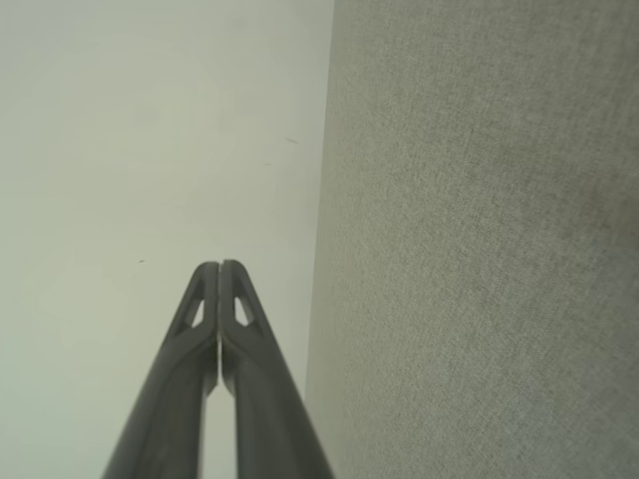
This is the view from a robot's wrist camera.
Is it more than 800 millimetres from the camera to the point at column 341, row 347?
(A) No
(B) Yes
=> (A)
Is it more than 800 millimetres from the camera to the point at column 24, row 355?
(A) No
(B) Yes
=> (A)
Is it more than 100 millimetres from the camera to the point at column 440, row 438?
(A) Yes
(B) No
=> (A)
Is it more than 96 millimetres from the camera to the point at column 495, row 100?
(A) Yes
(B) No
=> (A)
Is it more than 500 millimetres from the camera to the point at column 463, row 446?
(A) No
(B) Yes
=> (A)
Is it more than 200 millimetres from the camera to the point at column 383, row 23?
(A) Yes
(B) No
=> (A)
